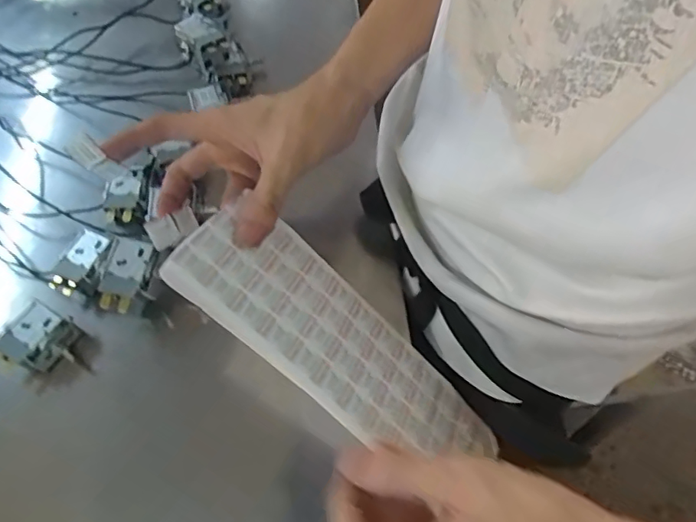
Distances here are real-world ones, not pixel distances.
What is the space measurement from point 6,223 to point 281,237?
285 millimetres

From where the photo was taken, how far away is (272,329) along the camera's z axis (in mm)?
341

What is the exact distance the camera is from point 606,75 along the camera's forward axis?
8.08 inches

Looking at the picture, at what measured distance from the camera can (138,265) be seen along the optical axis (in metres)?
0.401

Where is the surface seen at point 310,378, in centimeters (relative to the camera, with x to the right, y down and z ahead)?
(-2.4, 7.4, 34.0)

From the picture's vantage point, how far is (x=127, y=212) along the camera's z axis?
44.9 centimetres

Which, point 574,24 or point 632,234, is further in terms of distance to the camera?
point 632,234

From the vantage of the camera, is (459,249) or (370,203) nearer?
(459,249)

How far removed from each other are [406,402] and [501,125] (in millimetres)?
205

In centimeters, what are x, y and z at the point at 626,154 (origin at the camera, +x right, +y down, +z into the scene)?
(11.0, -4.2, 21.4)

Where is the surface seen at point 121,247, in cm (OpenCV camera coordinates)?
(-16.9, -1.0, 40.4)

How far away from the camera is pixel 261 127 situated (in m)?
0.358

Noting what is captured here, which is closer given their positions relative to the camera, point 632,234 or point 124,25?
point 632,234

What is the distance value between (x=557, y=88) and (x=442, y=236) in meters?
0.155

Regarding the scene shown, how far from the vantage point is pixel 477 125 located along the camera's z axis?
30.0cm

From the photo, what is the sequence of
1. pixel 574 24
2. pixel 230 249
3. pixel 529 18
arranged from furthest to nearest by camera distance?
1. pixel 230 249
2. pixel 529 18
3. pixel 574 24

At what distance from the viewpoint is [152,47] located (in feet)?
1.868

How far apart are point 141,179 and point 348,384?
0.823 feet

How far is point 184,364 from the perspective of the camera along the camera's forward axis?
46.2 centimetres

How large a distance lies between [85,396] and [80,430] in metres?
0.027

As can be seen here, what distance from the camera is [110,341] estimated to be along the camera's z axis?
0.420 metres

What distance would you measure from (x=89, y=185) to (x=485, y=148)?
0.440m

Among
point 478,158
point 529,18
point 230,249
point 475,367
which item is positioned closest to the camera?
point 529,18
